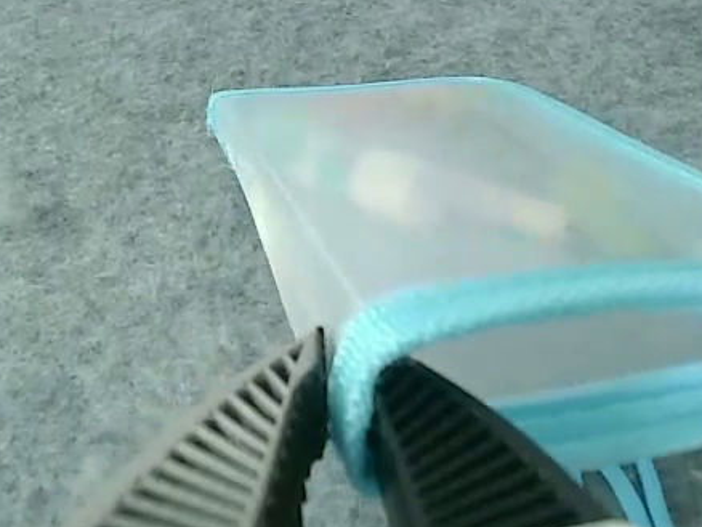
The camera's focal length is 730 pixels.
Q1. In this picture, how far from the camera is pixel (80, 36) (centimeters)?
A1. about 31.0 centimeters

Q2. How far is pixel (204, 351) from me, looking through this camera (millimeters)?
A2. about 247 millimeters

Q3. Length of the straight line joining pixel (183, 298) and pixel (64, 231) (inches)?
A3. about 2.1 inches

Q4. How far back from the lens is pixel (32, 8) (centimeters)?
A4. about 31.7 centimeters

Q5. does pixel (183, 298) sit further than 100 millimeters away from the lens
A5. yes

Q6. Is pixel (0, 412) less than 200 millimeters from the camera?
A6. no

